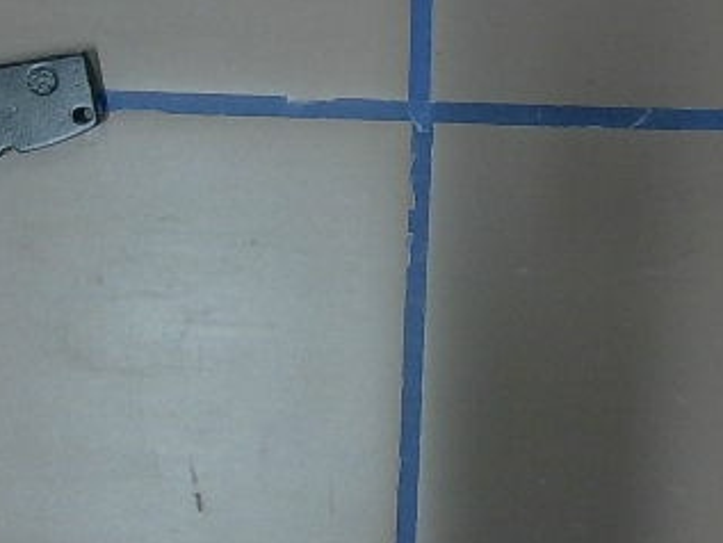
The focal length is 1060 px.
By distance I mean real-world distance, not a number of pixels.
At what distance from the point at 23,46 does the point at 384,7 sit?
170mm

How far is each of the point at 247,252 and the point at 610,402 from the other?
19.0 centimetres

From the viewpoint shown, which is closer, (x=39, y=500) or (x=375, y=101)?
(x=375, y=101)

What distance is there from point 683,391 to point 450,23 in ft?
0.685

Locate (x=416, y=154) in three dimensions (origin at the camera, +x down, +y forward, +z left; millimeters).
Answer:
(-56, 498, -26)

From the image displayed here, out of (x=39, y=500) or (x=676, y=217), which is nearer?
(x=676, y=217)

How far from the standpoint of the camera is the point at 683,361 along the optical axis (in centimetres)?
50.8

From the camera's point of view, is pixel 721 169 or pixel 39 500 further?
pixel 39 500

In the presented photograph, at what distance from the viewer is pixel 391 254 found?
50.5 centimetres

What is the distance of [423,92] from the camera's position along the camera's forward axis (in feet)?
1.619

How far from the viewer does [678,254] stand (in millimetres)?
501

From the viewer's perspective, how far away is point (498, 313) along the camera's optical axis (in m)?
0.508

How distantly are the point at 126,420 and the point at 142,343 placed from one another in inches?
1.56

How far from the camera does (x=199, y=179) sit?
50.3 centimetres

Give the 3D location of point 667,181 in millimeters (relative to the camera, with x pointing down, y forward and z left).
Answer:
(-43, 496, -144)

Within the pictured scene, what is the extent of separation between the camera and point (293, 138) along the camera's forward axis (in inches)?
19.63

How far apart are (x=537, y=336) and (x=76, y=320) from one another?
22.2cm

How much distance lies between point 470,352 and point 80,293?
19.0 cm

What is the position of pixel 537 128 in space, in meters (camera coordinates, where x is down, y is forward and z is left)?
(-0.067, 0.494, -0.083)

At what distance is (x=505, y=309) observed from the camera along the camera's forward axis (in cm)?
50.7

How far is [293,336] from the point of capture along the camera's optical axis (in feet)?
1.684
